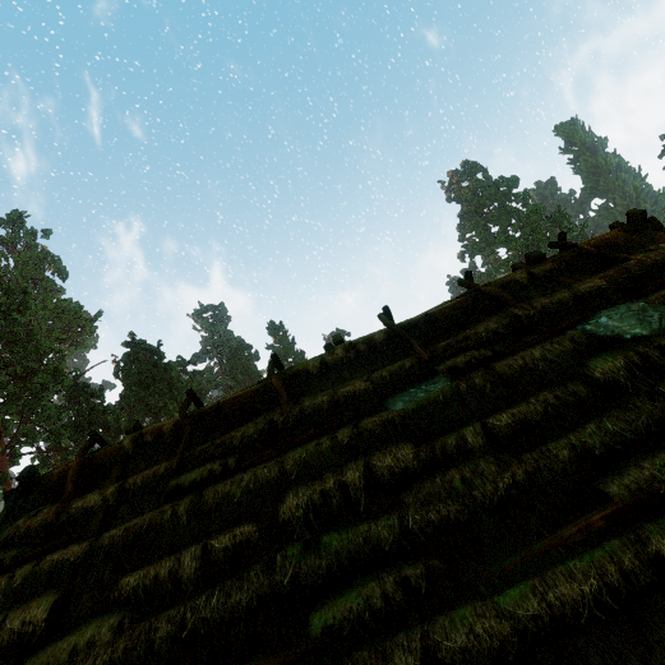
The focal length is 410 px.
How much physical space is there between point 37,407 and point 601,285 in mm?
47478

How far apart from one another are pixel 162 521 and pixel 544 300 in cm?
619

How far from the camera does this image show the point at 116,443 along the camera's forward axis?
744cm

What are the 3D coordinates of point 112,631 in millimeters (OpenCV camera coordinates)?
(-2094, 2868, 3836)

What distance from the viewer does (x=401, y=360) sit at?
6.29 meters

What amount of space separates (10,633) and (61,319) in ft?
184

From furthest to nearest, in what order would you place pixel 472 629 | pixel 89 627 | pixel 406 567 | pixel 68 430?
pixel 68 430
pixel 89 627
pixel 406 567
pixel 472 629

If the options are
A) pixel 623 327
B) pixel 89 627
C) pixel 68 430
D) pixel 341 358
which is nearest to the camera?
pixel 89 627

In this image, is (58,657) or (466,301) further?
(466,301)

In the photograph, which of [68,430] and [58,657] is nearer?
[58,657]

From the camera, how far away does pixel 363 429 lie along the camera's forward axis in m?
5.15

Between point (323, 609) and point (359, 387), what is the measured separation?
10.7 feet

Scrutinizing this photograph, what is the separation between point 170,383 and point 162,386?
0.93 metres

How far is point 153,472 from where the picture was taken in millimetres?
6062

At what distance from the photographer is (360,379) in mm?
6227

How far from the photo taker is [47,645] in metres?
4.12

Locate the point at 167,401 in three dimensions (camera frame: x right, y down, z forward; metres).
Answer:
(-19.19, 8.22, 48.07)

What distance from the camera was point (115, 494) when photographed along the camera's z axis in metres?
6.02

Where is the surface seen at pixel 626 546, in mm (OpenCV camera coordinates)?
(2072, 1516, 2749)

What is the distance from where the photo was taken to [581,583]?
2660 mm

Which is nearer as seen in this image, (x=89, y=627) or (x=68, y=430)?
(x=89, y=627)

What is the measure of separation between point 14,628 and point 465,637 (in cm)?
468

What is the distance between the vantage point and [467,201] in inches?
3126
